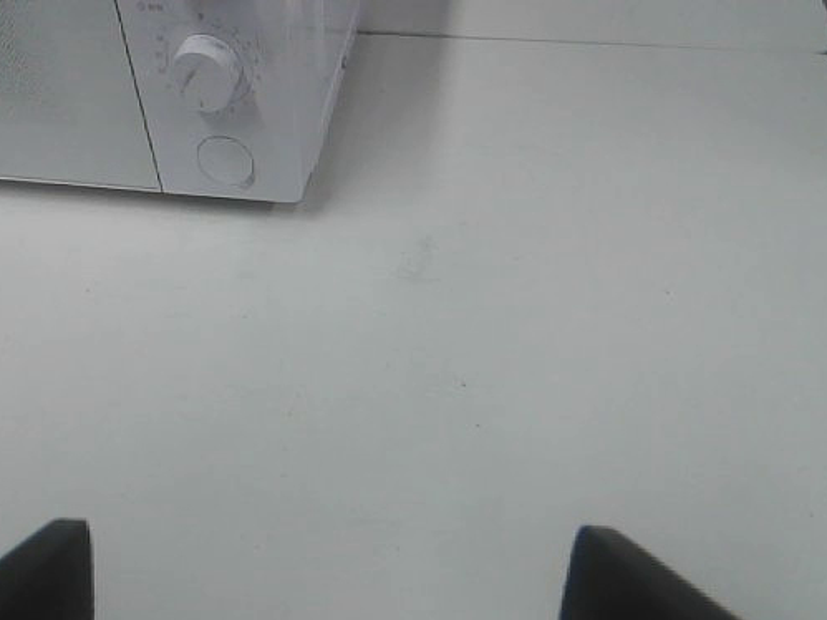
Q: Would nudging the camera rightward bring the round button located at (x=224, y=158) closer to the middle of the view?
Options: yes | no
A: no
Q: Would the microwave located at (x=198, y=98) have to move rightward in the picture to reach its centre?
Options: no | yes
A: yes
